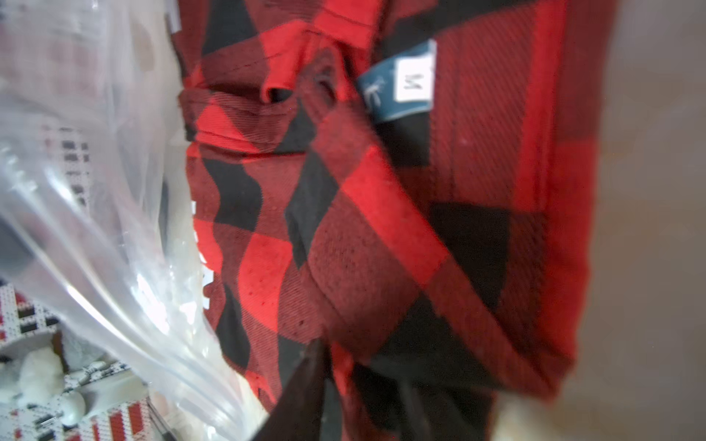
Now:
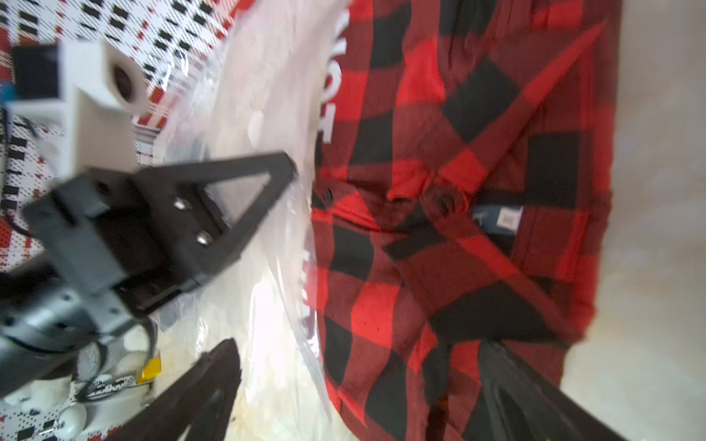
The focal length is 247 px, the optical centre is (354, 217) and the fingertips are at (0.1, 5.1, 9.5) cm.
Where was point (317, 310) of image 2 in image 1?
[216, 275]
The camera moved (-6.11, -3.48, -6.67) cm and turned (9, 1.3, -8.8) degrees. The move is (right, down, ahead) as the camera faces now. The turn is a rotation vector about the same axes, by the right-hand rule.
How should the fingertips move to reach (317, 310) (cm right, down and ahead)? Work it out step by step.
In image 1: (216, 275)
Lens distortion: small
With the camera's turn undone = (216, 275) rotated by (-9, -1.3, 8.8) degrees = (191, 295)
Disparity in x = 191 - 317 = -126 px
Pixels from centre = 191 - 354 = -163 px
Depth = (focal length · move right - pixels from centre · move ahead) / disparity = (247 · (-6.11) - (-163) · (-6.67)) / (-126) = (-1509.17 - 1087.21) / (-126) = -2596.38 / (-126) = 20.6 cm
Right of the camera ≈ -3.1 cm
Down from the camera ≈ 7.2 cm
Offset = (right, down, depth) - fingertips = (-3.1, 7.2, 20.6) - (0.1, 5.1, 9.5) = (-3.2, 2.1, 11.1) cm
Is that point where the fingertips would close? no
